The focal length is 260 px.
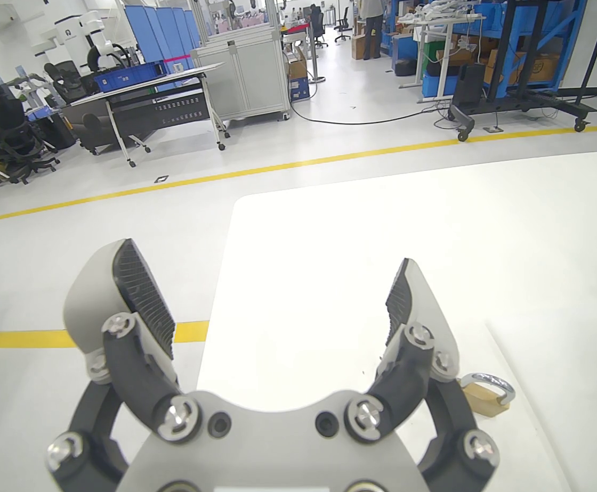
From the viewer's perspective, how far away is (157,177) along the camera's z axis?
2391 mm

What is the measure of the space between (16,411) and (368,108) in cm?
366.1

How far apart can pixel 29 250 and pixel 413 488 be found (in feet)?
9.265

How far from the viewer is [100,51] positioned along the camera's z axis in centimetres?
282.0

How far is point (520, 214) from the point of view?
40.1 cm

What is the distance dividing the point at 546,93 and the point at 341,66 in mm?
3482

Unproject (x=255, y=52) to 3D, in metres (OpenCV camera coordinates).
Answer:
(-0.447, -2.029, 2.599)

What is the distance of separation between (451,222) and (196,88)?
2845mm

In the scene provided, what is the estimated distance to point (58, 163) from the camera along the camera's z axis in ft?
10.650

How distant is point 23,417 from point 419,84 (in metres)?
4.599

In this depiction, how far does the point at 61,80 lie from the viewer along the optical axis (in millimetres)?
2993

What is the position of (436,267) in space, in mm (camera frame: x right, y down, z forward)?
(186, 29, 354)

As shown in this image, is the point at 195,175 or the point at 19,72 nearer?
the point at 195,175

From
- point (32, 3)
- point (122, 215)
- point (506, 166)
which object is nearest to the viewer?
point (506, 166)

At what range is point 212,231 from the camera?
165.8 cm

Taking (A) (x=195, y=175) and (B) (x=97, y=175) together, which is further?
(B) (x=97, y=175)

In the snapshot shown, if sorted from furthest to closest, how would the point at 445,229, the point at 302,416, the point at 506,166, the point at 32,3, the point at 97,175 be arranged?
the point at 32,3
the point at 97,175
the point at 506,166
the point at 445,229
the point at 302,416

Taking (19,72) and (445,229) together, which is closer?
(445,229)

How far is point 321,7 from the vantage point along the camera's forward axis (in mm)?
5459

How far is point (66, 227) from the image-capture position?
197.5cm

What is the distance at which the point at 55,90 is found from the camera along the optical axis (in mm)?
3078

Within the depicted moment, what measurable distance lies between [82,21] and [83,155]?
1665 millimetres

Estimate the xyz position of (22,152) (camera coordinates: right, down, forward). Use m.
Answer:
(-3.741, -1.284, 2.981)
